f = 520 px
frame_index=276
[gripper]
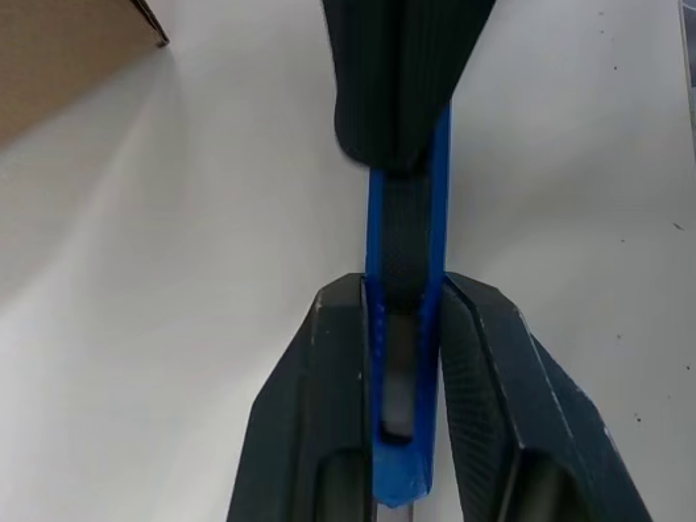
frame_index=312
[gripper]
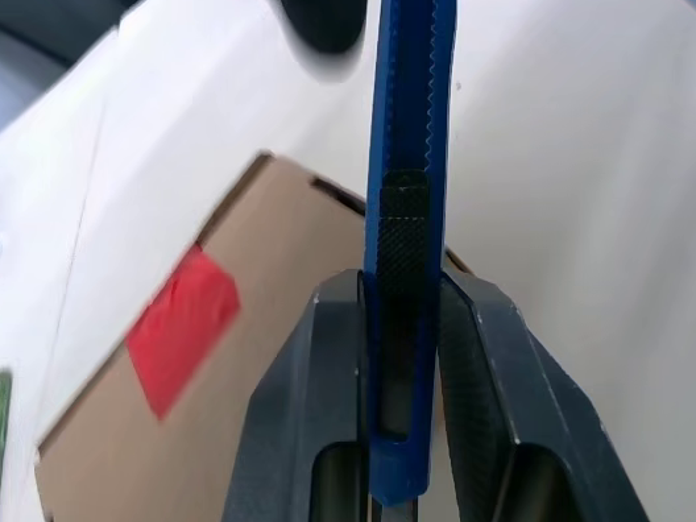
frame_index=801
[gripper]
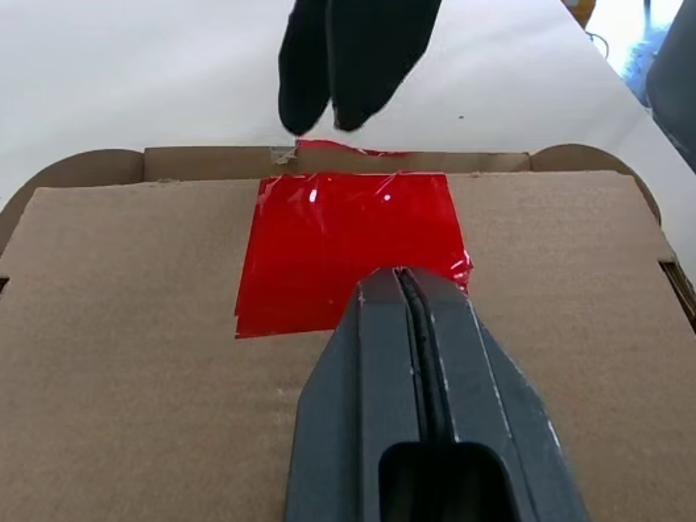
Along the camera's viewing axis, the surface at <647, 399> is 9.3cm out.
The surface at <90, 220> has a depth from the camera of 12.3cm.
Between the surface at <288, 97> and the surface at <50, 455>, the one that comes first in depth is the surface at <50, 455>.
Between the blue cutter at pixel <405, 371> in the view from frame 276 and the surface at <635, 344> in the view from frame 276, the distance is 5.6cm.
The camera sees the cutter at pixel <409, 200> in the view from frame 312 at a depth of 9.0cm.
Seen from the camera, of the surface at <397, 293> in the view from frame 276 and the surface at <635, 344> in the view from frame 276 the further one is the surface at <635, 344> in the view from frame 276.
